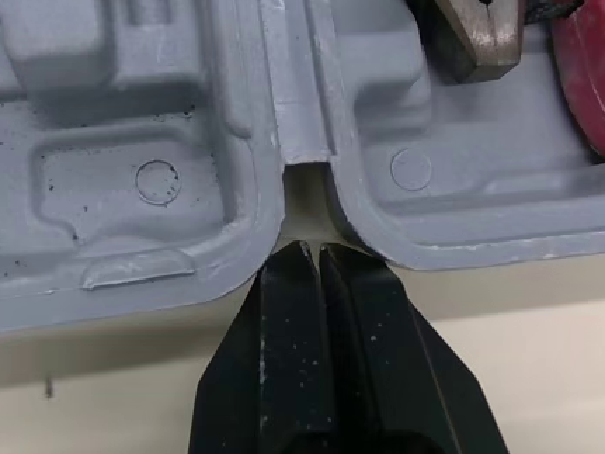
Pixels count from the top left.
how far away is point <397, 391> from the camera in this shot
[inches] ~2.5 inches
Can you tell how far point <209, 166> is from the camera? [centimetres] ~9.7 centimetres
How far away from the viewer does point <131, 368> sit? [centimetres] ~9.6 centimetres
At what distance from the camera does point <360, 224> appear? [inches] ~3.3 inches
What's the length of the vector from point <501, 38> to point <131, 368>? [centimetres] ~8.9 centimetres
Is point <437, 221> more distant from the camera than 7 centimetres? yes
